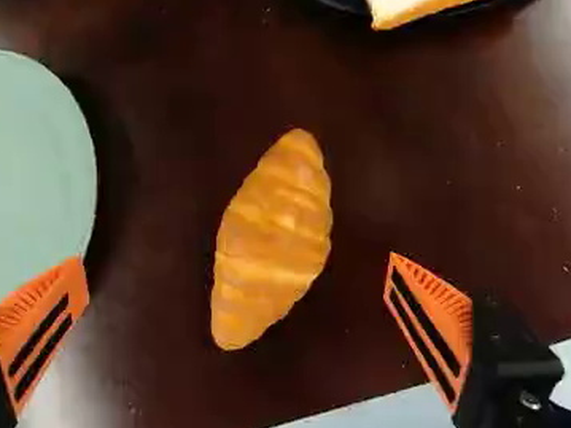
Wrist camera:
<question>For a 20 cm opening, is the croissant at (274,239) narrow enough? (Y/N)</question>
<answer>Y</answer>
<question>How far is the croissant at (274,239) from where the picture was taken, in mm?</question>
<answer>214 mm, roughly.</answer>
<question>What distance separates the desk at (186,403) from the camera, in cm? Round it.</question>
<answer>Around 26 cm.</answer>
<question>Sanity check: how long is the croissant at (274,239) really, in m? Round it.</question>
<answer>It comes to about 0.12 m.</answer>
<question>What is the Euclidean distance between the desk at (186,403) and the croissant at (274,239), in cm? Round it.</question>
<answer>Around 14 cm, point to point.</answer>
